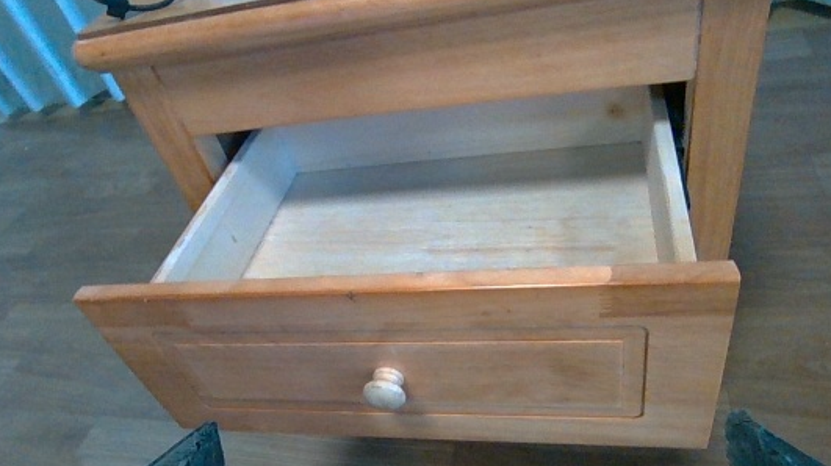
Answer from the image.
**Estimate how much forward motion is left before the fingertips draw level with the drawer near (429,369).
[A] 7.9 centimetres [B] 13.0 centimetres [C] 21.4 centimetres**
[C]

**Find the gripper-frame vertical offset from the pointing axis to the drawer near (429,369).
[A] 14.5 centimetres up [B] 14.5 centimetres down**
[B]

